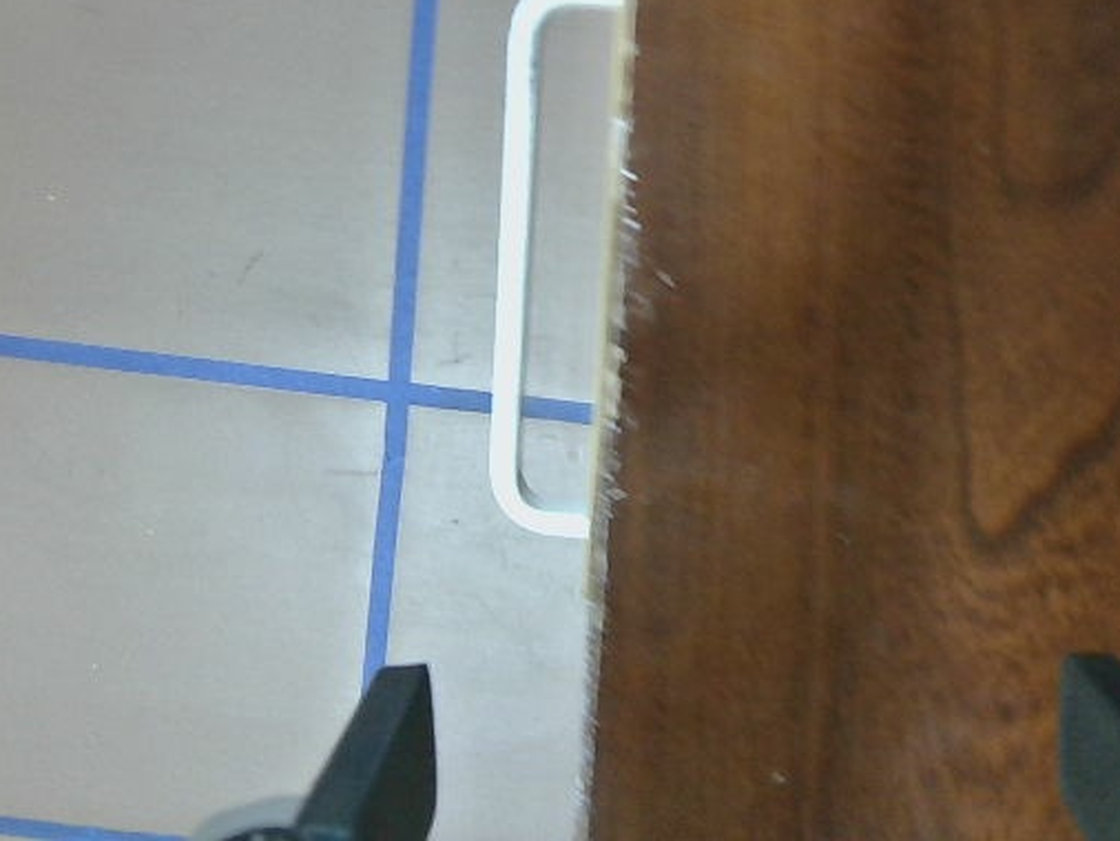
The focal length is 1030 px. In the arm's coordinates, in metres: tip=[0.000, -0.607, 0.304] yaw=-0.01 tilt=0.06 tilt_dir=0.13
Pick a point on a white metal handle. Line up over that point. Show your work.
White metal handle: pixel (512, 288)
Spot straight below the gripper: (688, 499)
Offset right in the picture: about -0.062 m
Offset up in the picture: about 0.038 m
Picture right, in the arm's axes = (cos(yaw), sin(yaw)) = (cos(-0.01), sin(-0.01)) = (1.000, -0.010)
Picture up, in the arm's axes = (-sin(yaw), cos(yaw)) = (0.010, 1.000)
Move = offset right * picture right + offset up * picture up = -0.062 * (1.000, -0.010) + 0.038 * (0.010, 1.000) = (-0.062, 0.039) m
Goal = tip + move = (0.000, -0.607) + (-0.062, 0.039) = (-0.062, -0.568) m
Distance to move = sqrt((-0.062)^2 + 0.039^2) = 0.073 m
Lined up before the move (within 0.02 m)? 0.073 >= 0.02, so no
